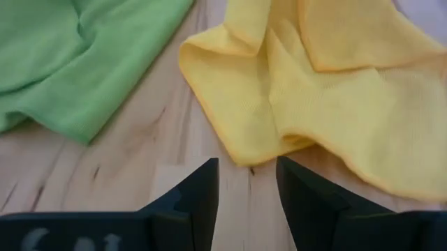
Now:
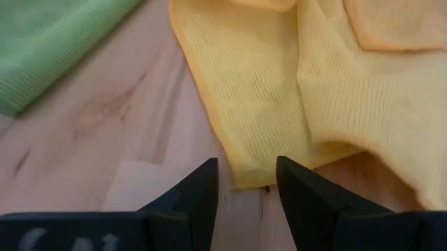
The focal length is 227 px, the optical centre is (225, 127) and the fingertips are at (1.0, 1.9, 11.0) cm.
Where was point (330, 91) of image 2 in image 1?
[291, 104]
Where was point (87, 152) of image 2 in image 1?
[135, 163]
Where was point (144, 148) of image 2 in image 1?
[170, 155]
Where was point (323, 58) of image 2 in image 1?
[286, 82]
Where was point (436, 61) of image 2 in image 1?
[367, 75]
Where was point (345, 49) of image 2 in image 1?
[302, 74]
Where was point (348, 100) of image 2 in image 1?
[303, 108]
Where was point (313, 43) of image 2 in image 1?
[278, 73]
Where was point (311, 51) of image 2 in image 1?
[277, 78]
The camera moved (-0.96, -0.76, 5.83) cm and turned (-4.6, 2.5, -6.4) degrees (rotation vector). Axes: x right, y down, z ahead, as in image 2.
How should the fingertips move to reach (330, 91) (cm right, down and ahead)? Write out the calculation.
Same point in image 1: (291, 104)
Lens distortion: small
With the camera's turn undone = (291, 104) rotated by (4.6, -2.5, 6.4) degrees = (284, 93)
Parallax in x = 284 - 330 = -46 px
Pixels from centre = 284 - 225 = 59 px
Depth = (focal length × move right - pixels from centre × move ahead) / parallax = (227 × (-0.96) - 59 × 5.83) / (-46) = (-217.92 - 343.97) / (-46) = -561.89 / (-46) = 12.2 cm
Right of the camera = (x - centre x) × depth / focal length = (330 - 225) × 12.2 / 227 = 5.6 cm
Down from the camera = (y - centre y) × depth / focal length = (91 - 127) × 12.2 / 227 = -1.9 cm
From the fingertips = (right, down, depth) - fingertips = (5.6, -1.9, 12.2) - (1.0, 1.9, 11.0) = (4.6, -3.8, 1.2) cm
Between the fingers? no
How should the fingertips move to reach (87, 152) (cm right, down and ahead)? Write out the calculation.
Same point in image 1: (135, 163)
Lens distortion: small
With the camera's turn undone = (135, 163) rotated by (4.6, -2.5, 6.4) degrees = (122, 134)
Parallax in x = 122 - 87 = 35 px
Pixels from centre = 122 - 225 = -103 px
Depth = (focal length × move right - pixels from centre × move ahead) / parallax = (227 × (-0.96) - (-103) × 5.83) / 35 = (-217.92 - (-600.49)) / 35 = 382.57 / 35 = 10.9 cm
Right of the camera = (x - centre x) × depth / focal length = (87 - 225) × 10.9 / 227 = -6.6 cm
Down from the camera = (y - centre y) × depth / focal length = (152 - 127) × 10.9 / 227 = 1.2 cm
From the fingertips = (right, down, depth) - fingertips = (-6.6, 1.2, 10.9) - (1.0, 1.9, 11.0) = (-7.6, -0.7, -0.1) cm
Between the fingers? no
